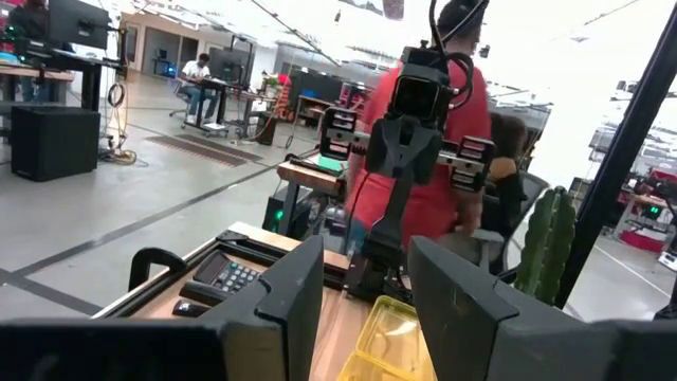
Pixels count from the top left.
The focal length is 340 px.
From the lens, the spot at column 171, row 124 is about 573 cm away.
As for the spot at column 119, row 199 and the spot at column 316, row 256, the farther away is the spot at column 119, row 199.
Straight-line distance, the spot at column 171, row 124 to the spot at column 207, row 156: 141 cm.
The actual distance between the spot at column 505, row 35 and the spot at column 119, row 199 is close to 487 cm.
The spot at column 598, row 211 is at a depth of 63 cm.
The distance between the lens and the spot at column 207, row 156 is 488 cm.
